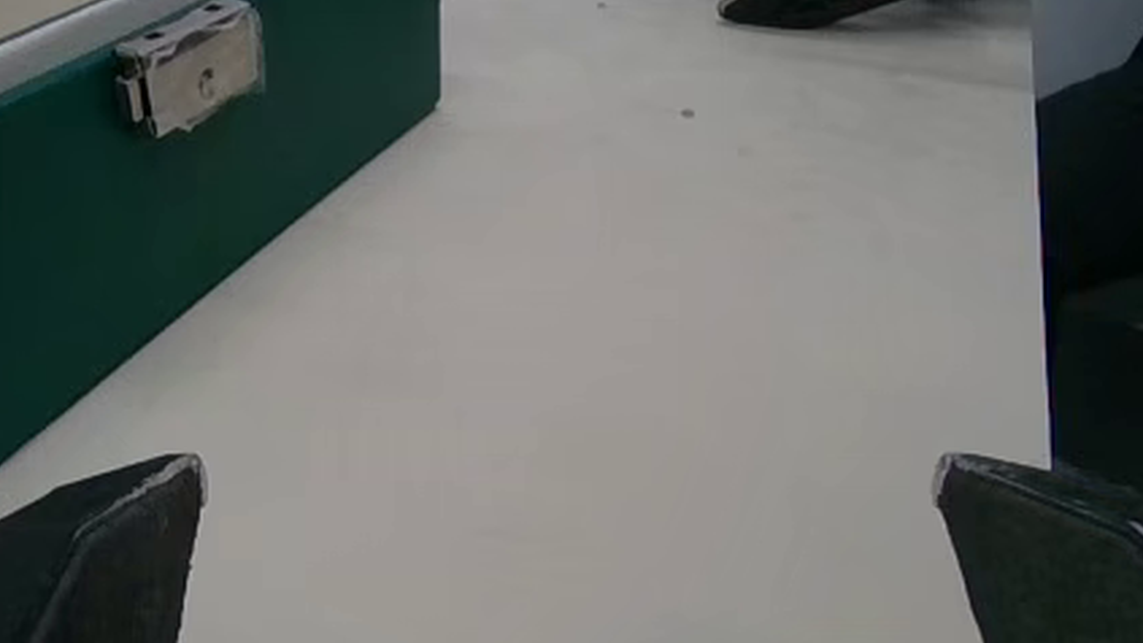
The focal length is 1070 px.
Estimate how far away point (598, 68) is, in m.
0.328
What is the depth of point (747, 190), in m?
0.261
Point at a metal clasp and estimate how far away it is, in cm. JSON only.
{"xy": [193, 63], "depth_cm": 19.4}
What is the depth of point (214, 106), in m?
0.203
